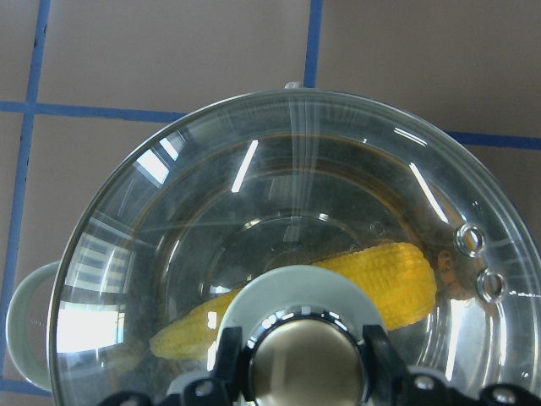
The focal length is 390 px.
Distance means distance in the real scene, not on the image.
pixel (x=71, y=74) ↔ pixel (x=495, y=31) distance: 37 centimeters.
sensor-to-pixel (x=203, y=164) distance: 22 centimeters.
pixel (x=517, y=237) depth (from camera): 19 centimeters.
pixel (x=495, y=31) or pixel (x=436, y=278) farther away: Pixel (x=495, y=31).
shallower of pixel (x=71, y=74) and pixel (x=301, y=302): Pixel (x=301, y=302).
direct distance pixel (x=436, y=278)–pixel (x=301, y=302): 11 centimeters.
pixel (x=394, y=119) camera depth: 20 centimeters.
